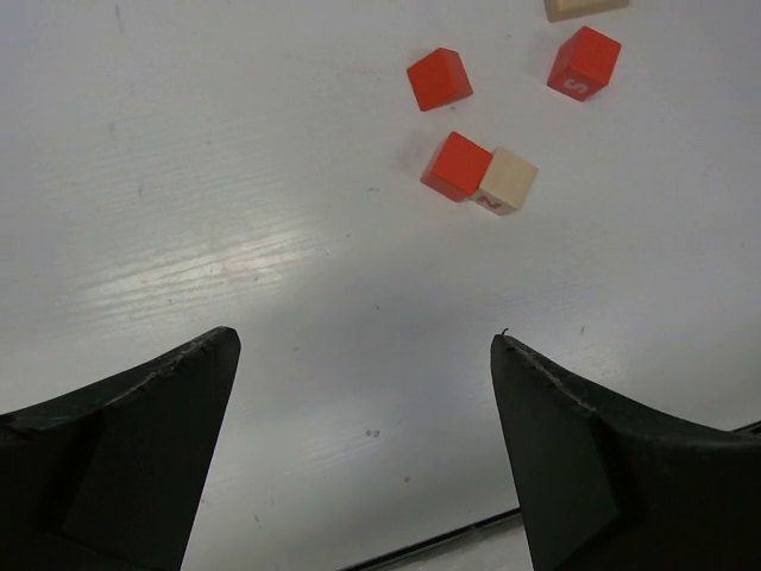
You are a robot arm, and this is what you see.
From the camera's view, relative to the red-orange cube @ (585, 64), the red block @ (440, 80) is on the left.
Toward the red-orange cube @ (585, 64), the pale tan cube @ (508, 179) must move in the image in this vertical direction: up.
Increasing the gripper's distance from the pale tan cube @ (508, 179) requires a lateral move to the left.
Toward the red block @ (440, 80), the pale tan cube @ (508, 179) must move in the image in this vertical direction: up.
